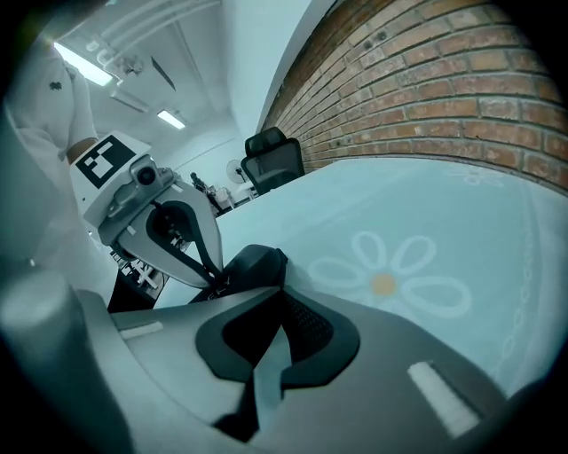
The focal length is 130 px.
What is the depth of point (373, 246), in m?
0.143
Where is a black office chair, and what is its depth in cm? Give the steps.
Position in the image: (274, 153)
Endpoints: (244, 171), (299, 145)
Span in pixels = sqrt((299 - 244)^2 + (171 - 145)^2) = 61 px
Actual span ≈ 49.1 cm
Depth = focal length * actual span / span in pixels = 130 * 49.1 / 61 = 104.6 cm
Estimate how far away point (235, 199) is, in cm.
383.3
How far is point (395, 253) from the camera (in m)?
0.121
